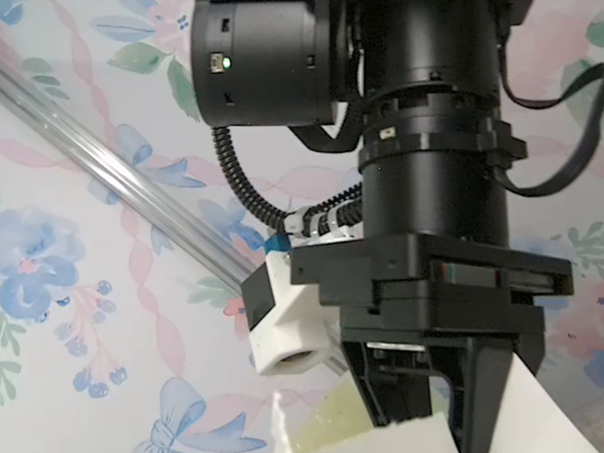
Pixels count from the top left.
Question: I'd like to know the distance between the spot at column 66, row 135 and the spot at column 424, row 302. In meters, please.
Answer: approximately 0.800 meters

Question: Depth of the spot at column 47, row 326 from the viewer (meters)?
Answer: approximately 0.764 meters

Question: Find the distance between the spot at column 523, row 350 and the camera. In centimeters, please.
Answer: approximately 22.1 centimeters

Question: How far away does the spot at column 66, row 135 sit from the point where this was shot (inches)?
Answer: approximately 34.7 inches

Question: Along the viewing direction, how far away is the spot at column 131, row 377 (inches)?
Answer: approximately 31.0 inches

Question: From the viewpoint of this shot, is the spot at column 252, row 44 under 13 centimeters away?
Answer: no

